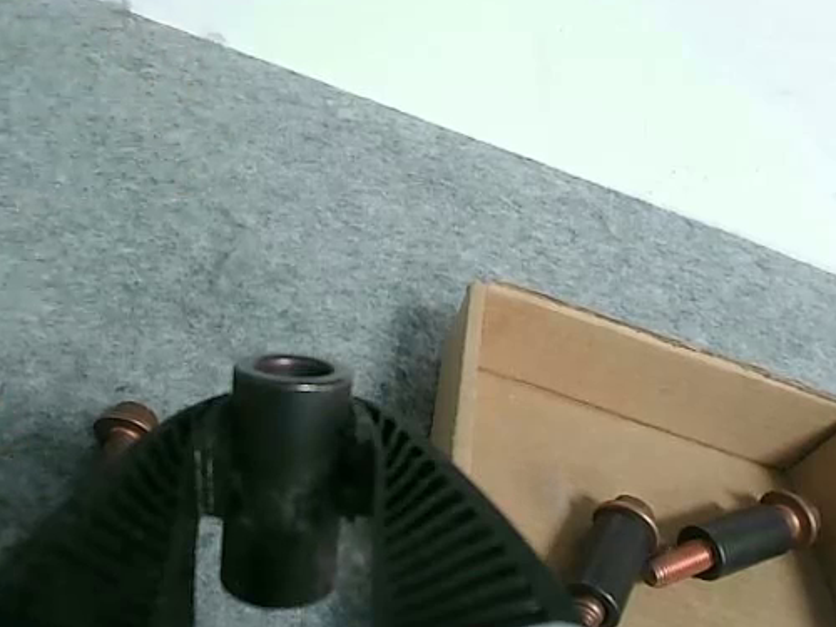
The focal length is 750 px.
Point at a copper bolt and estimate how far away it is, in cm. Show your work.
Position in the image: (127, 422)
Endpoints: (99, 442), (147, 406)
Apparent size = sqrt((147 - 99)^2 + (442 - 406)^2) = 60 px
True size: about 1.8 cm
Depth = focal length * true size / apparent size = 750 * 1.8 / 60 = 22.5 cm
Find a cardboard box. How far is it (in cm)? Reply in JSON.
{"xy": [569, 410], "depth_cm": 29.3}
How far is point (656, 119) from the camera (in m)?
0.42
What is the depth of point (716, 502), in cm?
27.6
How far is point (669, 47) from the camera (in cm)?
40.1
